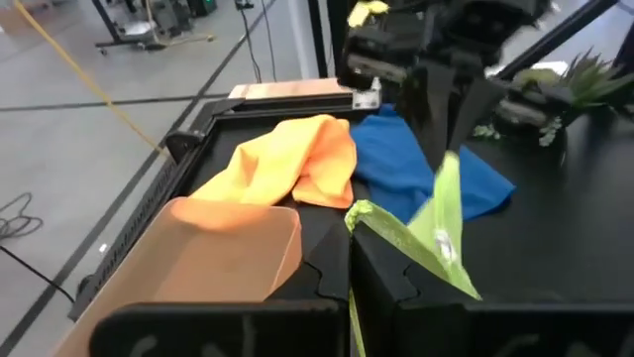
Question: What's the as-the-crow-flies distance from the surface at 575,137 to the surface at 30,124?
Options: 3.91 meters | 1.84 meters | 0.41 meters | 0.87 meters
Answer: 3.91 meters

Question: please estimate depth for the surface at 187,55
Options: 7.70 meters | 3.61 meters
Answer: 3.61 meters

Question: How far is the surface at 30,124 from where the picture was taken?
Options: 2.90 meters | 4.68 meters
Answer: 2.90 meters

Question: Need the farther of the surface at 508,137 and the surface at 84,21 from the camera.
Options: the surface at 508,137 | the surface at 84,21
Answer: the surface at 84,21

Question: Let me know the depth of the surface at 36,165.
Options: 1.10 meters | 2.39 meters
Answer: 2.39 meters

Question: Given the surface at 575,137 and the surface at 126,198, return the one closer to the camera.
Options: the surface at 575,137 | the surface at 126,198
Answer: the surface at 575,137

Question: The surface at 36,165 to the surface at 508,137, how far?
Options: 0.84 meters | 1.61 meters | 3.08 meters
Answer: 3.08 meters

